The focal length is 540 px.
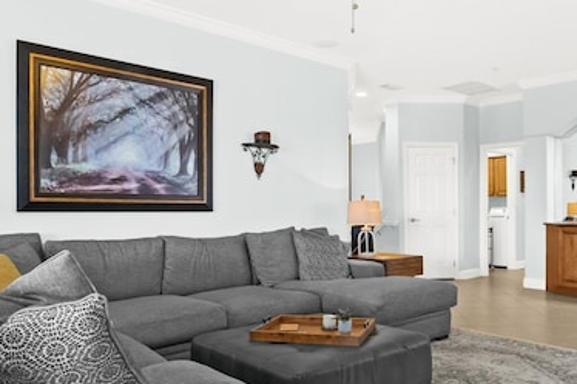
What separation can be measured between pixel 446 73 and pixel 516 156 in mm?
3168

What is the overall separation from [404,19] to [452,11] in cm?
43

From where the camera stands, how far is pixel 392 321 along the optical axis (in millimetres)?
3720

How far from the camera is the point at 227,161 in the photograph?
490 cm

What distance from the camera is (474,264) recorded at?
307 inches

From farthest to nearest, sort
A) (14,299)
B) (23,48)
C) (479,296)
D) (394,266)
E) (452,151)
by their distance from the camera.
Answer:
(452,151) → (479,296) → (394,266) → (23,48) → (14,299)

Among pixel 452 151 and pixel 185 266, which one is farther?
pixel 452 151

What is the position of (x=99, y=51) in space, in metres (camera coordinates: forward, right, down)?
(4.25, -1.35, -1.02)

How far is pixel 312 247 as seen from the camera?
15.3 feet

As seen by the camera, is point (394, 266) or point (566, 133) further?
point (566, 133)

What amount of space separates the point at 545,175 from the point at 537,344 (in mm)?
3196

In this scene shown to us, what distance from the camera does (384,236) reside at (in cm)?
800

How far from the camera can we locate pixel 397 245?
306 inches

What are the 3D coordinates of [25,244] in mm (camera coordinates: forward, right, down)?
(3565, -1582, 329)

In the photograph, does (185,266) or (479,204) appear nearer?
(185,266)

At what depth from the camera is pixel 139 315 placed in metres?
3.22

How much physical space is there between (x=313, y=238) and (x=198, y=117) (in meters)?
1.41

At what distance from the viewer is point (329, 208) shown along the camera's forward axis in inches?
222

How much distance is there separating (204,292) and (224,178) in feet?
3.82

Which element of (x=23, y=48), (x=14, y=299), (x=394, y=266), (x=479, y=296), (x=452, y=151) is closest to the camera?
(x=14, y=299)

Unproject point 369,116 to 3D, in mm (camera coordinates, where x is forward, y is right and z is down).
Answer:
(9233, 1415, -1299)

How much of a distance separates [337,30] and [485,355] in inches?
122

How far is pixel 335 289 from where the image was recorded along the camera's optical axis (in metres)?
3.96
